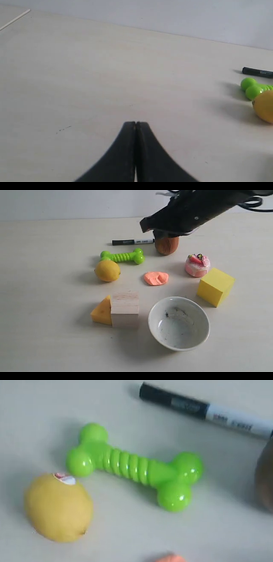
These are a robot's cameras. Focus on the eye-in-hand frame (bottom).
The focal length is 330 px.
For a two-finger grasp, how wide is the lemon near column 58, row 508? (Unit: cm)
6.8
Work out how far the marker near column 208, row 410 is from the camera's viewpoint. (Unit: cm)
32.3
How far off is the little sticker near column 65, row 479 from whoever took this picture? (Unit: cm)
30.1
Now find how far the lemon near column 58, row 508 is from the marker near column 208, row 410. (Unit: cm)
17.4
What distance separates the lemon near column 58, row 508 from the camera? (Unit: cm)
29.0
